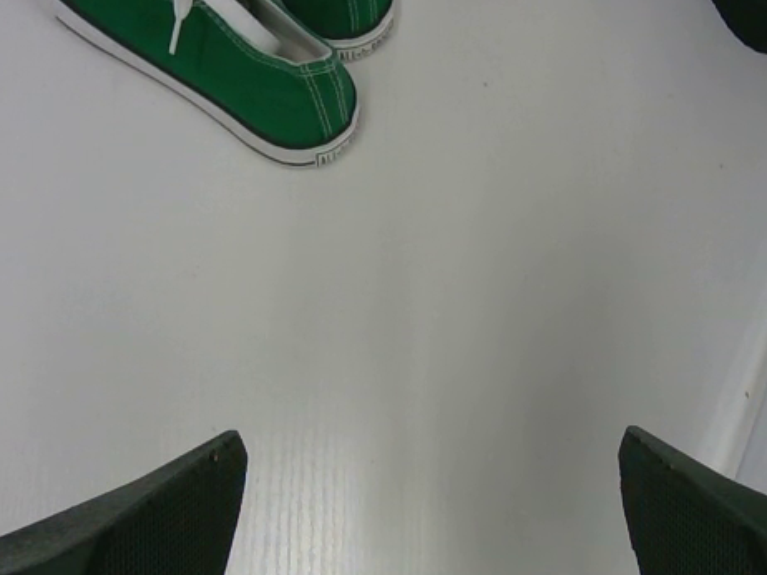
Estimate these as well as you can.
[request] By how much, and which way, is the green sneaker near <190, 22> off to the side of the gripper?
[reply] 4.8 inches left
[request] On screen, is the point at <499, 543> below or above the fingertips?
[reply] below
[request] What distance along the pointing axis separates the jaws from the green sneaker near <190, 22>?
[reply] 10.2 inches
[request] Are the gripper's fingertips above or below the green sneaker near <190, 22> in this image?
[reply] below
